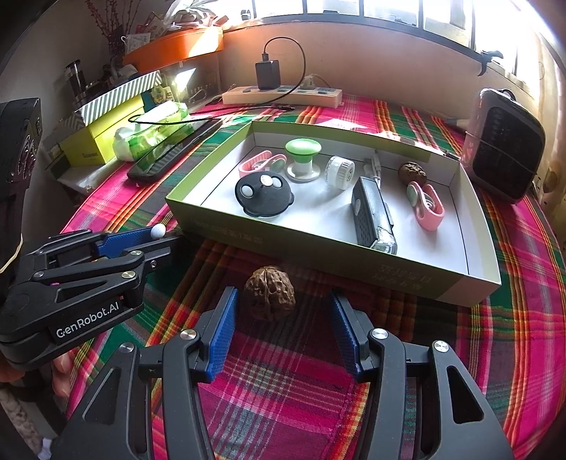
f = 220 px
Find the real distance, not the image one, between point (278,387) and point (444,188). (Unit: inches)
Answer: 9.4
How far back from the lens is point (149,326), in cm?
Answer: 12.0
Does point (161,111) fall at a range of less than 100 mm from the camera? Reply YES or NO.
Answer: NO.
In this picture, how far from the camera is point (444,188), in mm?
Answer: 183
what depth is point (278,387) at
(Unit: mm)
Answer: 97
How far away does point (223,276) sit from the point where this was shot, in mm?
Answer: 142
